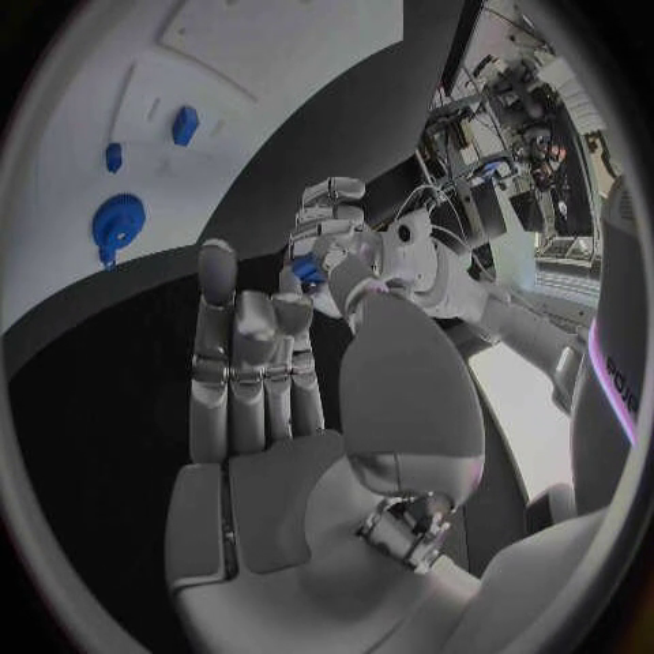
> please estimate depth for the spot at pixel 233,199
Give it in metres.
0.25
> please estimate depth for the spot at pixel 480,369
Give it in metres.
1.77
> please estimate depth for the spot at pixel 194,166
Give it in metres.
0.14
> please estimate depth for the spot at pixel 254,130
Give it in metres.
0.15
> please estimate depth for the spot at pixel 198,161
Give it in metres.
0.13
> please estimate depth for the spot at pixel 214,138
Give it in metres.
0.12
